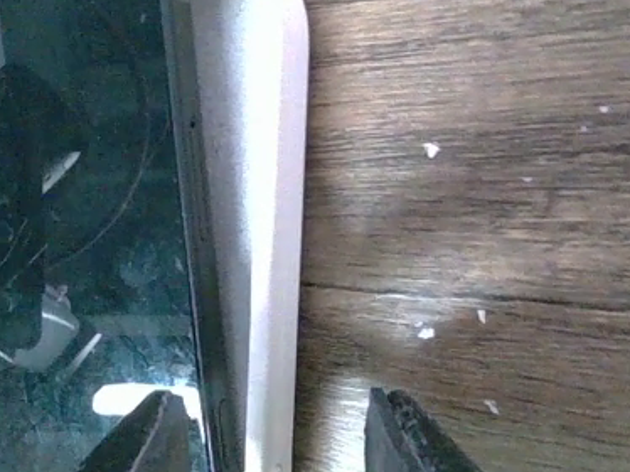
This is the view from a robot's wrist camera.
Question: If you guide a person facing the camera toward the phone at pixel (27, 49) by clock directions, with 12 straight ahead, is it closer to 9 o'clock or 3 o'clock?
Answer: 3 o'clock.

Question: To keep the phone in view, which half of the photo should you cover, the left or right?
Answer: Right.

